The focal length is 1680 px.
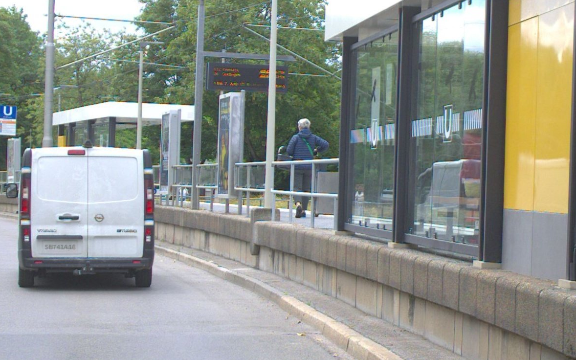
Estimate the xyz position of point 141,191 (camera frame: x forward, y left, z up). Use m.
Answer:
(22.08, 1.94, -0.15)

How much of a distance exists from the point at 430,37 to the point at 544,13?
4.31 meters

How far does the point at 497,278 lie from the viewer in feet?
39.9

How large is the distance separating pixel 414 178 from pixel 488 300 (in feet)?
13.2

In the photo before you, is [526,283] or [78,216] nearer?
[526,283]

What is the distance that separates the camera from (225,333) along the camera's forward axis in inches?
665

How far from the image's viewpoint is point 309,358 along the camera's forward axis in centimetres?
1466

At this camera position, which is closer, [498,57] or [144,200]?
[498,57]

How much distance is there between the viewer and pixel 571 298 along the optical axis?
1008 centimetres

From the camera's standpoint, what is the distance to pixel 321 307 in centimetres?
1864

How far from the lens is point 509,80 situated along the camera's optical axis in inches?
498

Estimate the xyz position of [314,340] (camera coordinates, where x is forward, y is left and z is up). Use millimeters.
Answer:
(16465, -257, -1564)

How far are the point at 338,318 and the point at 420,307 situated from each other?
2.07m

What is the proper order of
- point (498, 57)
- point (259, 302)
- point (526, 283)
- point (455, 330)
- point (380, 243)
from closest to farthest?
point (526, 283)
point (498, 57)
point (455, 330)
point (380, 243)
point (259, 302)

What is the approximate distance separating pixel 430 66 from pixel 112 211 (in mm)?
7044

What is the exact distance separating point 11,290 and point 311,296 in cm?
480

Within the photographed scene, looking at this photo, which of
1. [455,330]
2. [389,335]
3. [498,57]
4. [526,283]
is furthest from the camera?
[389,335]

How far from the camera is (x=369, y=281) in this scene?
18167 millimetres

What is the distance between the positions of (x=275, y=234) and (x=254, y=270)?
4.19 feet

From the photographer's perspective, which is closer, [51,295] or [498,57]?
[498,57]

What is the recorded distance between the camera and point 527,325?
10.9 metres

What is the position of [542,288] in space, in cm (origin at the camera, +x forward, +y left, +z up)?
(1103, -167, -71)

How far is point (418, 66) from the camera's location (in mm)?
16194
